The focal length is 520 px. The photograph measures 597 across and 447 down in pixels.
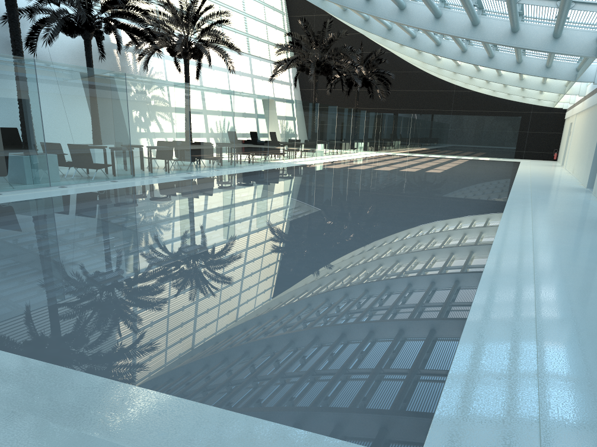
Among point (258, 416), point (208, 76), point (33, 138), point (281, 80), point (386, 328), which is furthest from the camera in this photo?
point (281, 80)

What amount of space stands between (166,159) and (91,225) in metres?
8.27

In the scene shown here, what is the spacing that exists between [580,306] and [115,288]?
4.45 m

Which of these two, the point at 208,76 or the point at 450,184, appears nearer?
the point at 450,184

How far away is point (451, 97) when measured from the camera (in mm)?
37995

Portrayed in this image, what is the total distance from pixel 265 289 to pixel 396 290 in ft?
4.41

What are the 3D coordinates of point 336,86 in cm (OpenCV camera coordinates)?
(282, -1003, 4107)

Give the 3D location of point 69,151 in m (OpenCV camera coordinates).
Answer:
(-5.39, -1.65, 12.68)

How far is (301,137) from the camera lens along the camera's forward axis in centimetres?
2560

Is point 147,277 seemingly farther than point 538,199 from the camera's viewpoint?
No

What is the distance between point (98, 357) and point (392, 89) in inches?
1510

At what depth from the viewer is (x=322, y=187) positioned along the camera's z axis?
14.6 meters

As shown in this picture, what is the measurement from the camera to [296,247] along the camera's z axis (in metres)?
7.10

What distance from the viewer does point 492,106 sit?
37.0 m

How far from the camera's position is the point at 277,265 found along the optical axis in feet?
20.1

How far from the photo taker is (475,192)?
1507cm

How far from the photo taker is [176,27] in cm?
2311

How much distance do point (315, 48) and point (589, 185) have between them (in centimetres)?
1656

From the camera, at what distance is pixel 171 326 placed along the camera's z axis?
13.4 feet

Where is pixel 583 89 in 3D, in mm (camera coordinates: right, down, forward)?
(12277, -5668, 23748)

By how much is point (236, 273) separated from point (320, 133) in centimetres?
2283

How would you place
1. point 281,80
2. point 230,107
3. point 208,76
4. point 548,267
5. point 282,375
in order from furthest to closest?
point 281,80, point 208,76, point 230,107, point 548,267, point 282,375

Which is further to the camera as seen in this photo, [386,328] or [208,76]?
[208,76]
